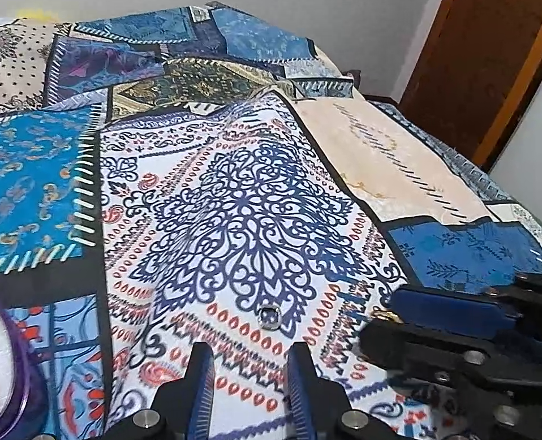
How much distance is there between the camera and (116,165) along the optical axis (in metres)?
0.24

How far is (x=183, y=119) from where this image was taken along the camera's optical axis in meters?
0.29

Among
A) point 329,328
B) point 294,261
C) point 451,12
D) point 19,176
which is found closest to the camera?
point 329,328

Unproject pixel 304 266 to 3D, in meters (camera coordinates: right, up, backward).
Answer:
(0.015, -0.021, -0.160)

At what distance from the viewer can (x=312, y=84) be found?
57.3 centimetres

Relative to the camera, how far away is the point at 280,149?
224mm

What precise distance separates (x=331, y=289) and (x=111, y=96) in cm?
35.6

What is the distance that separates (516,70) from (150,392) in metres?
1.88

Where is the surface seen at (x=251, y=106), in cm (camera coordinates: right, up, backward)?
(-1.5, 9.5, -28.0)

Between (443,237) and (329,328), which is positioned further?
(443,237)

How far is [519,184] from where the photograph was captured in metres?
1.00

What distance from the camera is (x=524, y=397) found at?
0.07m

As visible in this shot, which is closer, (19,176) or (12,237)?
(12,237)

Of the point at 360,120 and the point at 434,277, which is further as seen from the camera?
the point at 360,120

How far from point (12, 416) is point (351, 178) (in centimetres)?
23.6

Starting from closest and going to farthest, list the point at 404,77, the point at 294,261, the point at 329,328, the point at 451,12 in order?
the point at 329,328 → the point at 294,261 → the point at 451,12 → the point at 404,77

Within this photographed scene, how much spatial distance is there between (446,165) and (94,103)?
1.296 feet

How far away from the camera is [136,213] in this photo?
0.22 meters

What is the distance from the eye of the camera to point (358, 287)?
0.16 m

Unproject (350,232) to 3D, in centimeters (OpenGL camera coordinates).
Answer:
(4.4, -0.6, -18.9)

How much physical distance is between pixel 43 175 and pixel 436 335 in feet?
0.85

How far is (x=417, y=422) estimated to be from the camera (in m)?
0.10

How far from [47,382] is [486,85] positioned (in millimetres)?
1982
